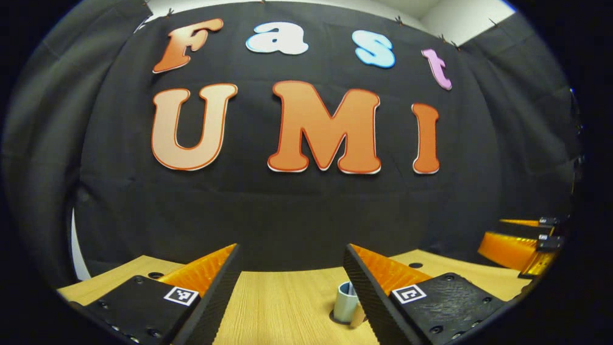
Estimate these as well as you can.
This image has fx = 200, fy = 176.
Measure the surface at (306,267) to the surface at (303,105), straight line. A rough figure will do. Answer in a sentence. As the crow flies, the surface at (306,267) to the surface at (303,105) is 50 centimeters.
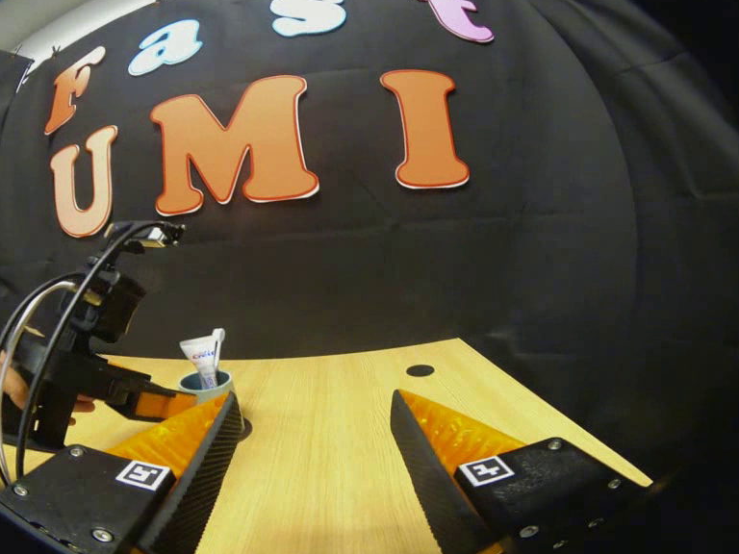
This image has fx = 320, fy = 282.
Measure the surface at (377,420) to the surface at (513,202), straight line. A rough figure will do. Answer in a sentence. As the crow flies, the surface at (377,420) to the surface at (513,202) is 53 centimeters.
